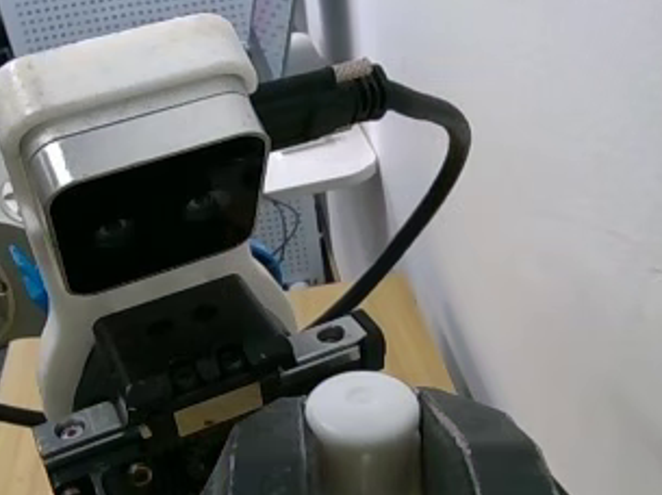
(1) Camera-to-point at column 1, row 307 range?
Solution: Around 24.0 centimeters.
(2) Camera-to-point at column 446, row 300 range?
Solution: Around 58.1 centimeters.
(3) Camera-to-point at column 413, row 111 range?
Solution: Around 18.9 centimeters.
(4) Camera-to-point at column 64, row 326 range?
Solution: Around 18.2 centimeters.
